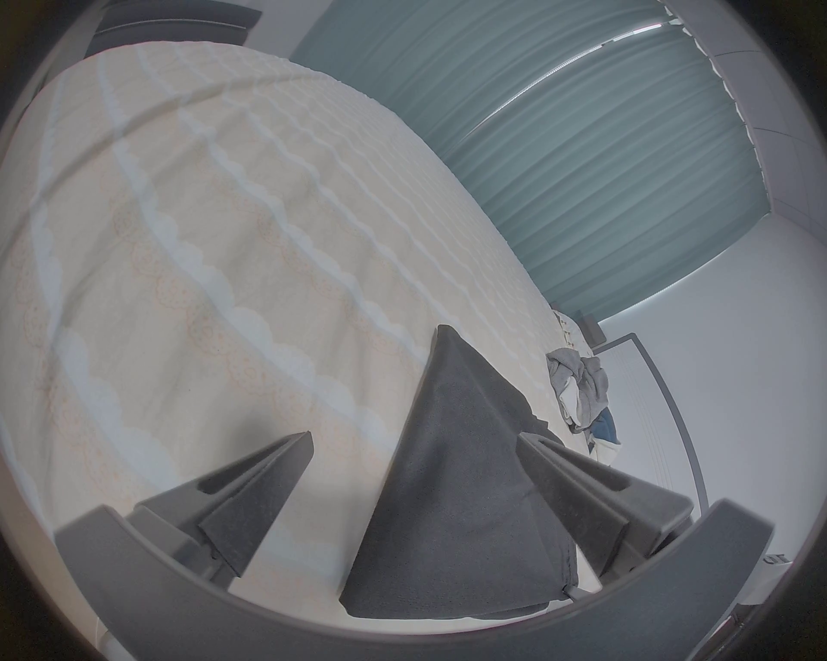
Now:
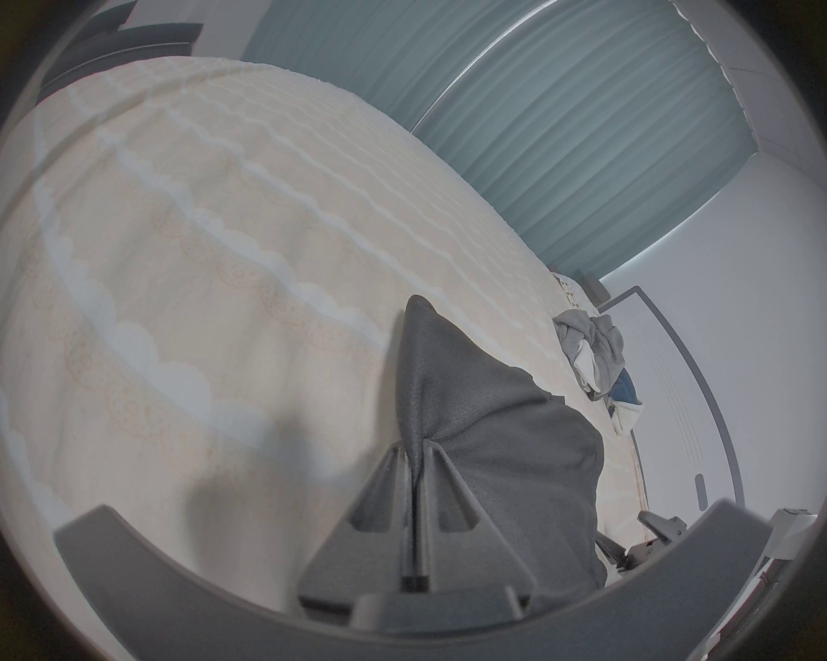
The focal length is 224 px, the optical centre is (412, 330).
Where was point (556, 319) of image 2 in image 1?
[549, 355]
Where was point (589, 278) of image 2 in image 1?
[588, 320]
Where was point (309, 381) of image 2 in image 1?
[372, 372]
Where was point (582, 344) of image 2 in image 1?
[569, 380]
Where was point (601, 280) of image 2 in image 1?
[600, 323]
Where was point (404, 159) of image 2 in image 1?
[436, 192]
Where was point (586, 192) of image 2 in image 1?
[597, 238]
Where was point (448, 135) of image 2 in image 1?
[475, 166]
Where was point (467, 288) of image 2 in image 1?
[477, 319]
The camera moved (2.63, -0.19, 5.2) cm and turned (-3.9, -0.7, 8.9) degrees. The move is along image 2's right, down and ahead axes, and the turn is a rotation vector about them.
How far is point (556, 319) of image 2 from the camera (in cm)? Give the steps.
Match in image 1: (549, 355)
Lens distortion: too large to triangulate
Estimated depth: about 49.9 cm
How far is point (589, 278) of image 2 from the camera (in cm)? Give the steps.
Match in image 1: (588, 320)
Lens distortion: too large to triangulate
Estimated depth: about 141.9 cm
